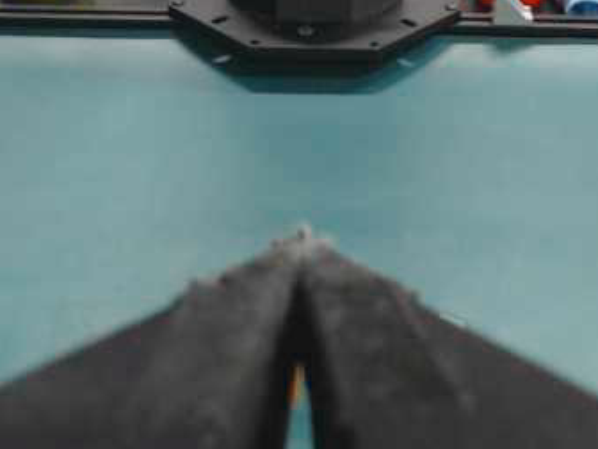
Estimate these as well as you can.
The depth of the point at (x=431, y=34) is 0.889 meters.
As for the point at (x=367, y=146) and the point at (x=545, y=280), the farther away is the point at (x=367, y=146).
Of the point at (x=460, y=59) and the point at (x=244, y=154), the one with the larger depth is the point at (x=460, y=59).
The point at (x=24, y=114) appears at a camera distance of 0.758 meters.
